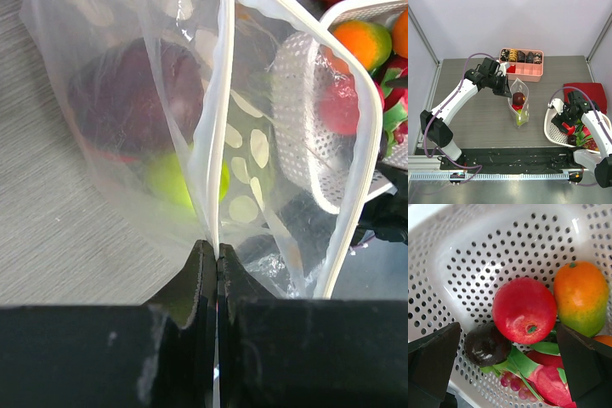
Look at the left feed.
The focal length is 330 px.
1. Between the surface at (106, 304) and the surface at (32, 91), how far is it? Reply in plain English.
Roughly 8.9 in.
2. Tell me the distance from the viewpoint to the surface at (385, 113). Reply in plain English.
About 18.4 in from the camera.
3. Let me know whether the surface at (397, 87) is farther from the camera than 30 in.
No
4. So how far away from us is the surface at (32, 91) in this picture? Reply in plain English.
About 11.2 in.
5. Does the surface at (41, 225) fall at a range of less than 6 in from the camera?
No
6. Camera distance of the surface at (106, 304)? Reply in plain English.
It's about 14.7 in away.
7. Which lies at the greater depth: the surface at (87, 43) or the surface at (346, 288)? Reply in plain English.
The more distant is the surface at (346, 288).
